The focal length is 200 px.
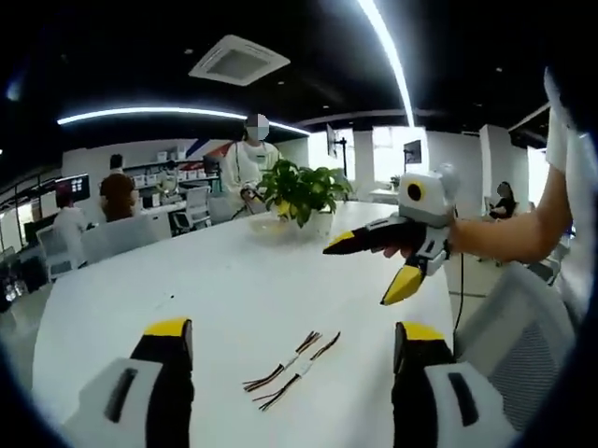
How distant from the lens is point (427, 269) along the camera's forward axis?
17.2 cm

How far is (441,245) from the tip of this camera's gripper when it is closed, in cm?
18.0

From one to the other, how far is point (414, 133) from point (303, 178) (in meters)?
5.393

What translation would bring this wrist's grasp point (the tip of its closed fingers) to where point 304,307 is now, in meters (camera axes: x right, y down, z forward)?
(0.020, 0.103, 0.262)

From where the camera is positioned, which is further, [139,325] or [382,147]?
[382,147]

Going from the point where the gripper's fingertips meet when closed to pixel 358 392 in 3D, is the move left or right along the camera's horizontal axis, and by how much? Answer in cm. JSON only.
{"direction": "right", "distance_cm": 8.4}

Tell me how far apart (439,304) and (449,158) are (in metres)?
5.561

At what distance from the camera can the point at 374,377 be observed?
0.204 meters

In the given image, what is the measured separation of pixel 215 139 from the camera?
534.4cm

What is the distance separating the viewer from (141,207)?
3834mm

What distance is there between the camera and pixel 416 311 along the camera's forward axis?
32.8cm

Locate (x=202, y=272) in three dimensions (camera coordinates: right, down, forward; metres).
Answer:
(-0.287, 0.120, 0.549)

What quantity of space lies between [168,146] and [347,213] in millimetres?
5514

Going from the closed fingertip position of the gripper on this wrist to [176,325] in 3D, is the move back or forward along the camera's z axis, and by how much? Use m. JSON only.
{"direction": "back", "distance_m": 0.040}

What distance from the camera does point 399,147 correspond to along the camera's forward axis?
4547 mm

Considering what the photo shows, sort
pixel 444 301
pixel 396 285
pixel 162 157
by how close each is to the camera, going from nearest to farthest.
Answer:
pixel 396 285
pixel 444 301
pixel 162 157

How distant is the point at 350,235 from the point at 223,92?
407.2 cm

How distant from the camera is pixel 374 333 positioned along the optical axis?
0.957ft

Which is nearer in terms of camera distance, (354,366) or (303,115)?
(354,366)

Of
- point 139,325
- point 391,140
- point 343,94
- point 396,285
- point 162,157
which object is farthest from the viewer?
point 391,140

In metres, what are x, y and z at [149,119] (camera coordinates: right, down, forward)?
(-3.592, -2.812, 3.225)

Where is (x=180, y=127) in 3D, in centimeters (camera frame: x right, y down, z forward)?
(-326.6, -300.3, 430.2)

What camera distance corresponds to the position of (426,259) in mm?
173

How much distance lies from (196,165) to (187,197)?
10.666ft

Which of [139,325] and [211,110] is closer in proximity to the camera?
[139,325]

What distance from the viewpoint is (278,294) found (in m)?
0.439

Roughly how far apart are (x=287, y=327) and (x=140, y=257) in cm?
74.6
